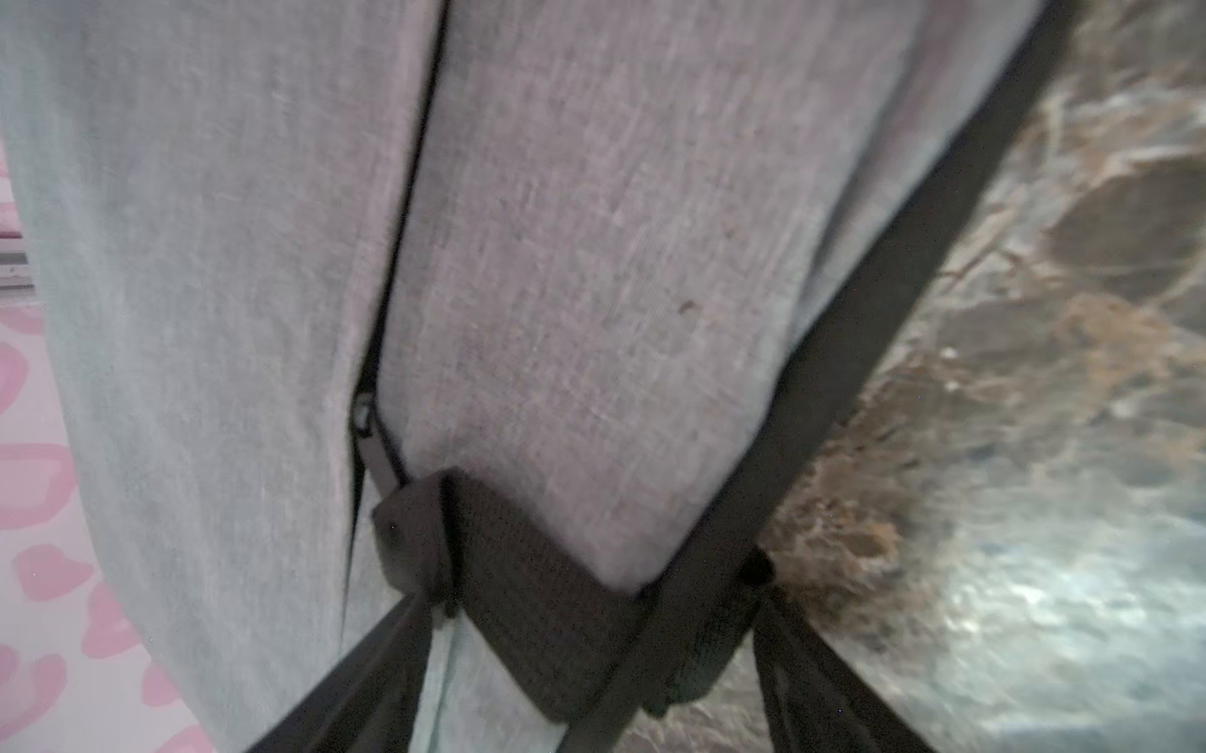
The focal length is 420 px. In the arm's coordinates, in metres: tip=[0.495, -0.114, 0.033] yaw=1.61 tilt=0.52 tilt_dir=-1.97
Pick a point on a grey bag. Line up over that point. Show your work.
Grey bag: pixel (588, 261)
Where the gripper would land: (589, 614)
Gap right in the picture ~ 0.001 m
Gap up in the picture ~ 0.072 m
Picture right, in the arm's axes = (cos(yaw), sin(yaw)) = (cos(1.61), sin(1.61)) = (-0.039, 0.999)
Picture up, in the arm's axes = (-sin(yaw), cos(yaw)) = (-0.999, -0.039)
Move = gap right * picture right + gap up * picture up = 0.001 * (-0.039, 0.999) + 0.072 * (-0.999, -0.039) = (-0.072, -0.002) m
New position = tip + move = (0.495, -0.114) + (-0.072, -0.002) = (0.423, -0.116) m
Length of the move = sqrt((-0.072)**2 + (-0.002)**2) = 0.072 m
Already lined up (within 0.02 m)? 0.072 >= 0.02, so no
